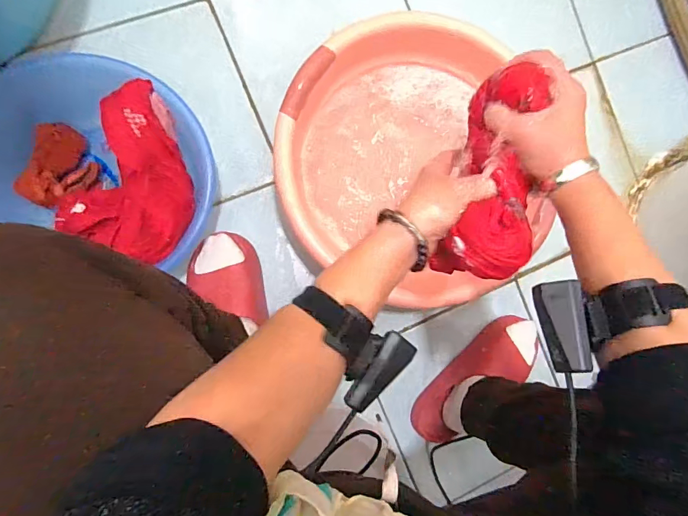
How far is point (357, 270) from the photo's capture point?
333 millimetres

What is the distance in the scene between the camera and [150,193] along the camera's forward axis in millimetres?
582

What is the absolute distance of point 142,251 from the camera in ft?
1.901

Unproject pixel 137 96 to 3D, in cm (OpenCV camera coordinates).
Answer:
(-25.1, -19.9, 54.9)

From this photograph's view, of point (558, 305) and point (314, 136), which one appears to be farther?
point (314, 136)

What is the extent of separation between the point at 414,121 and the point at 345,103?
10.6cm

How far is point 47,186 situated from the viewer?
0.607m

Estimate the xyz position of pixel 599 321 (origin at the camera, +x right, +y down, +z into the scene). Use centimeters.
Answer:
(18.9, 4.7, 29.5)

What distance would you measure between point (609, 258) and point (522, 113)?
5.40 inches

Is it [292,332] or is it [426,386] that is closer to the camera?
[292,332]

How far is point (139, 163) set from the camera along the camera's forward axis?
1.894 feet

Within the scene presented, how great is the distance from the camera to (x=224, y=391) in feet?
0.945

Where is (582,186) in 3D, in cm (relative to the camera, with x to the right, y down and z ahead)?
(19.4, -5.8, 32.6)

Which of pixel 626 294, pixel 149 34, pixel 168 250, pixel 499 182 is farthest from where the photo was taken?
pixel 149 34

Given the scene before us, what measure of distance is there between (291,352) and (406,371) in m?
0.420

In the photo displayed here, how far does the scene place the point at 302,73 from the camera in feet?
1.786

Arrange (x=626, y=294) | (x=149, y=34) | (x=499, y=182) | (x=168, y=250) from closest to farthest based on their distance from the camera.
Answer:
(x=626, y=294) → (x=499, y=182) → (x=168, y=250) → (x=149, y=34)

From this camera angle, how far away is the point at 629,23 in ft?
2.523

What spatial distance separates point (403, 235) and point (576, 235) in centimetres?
13.8

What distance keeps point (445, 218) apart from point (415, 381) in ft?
1.315

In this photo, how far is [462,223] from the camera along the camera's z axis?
1.129ft

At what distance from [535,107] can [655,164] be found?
562mm

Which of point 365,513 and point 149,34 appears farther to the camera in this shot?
point 149,34
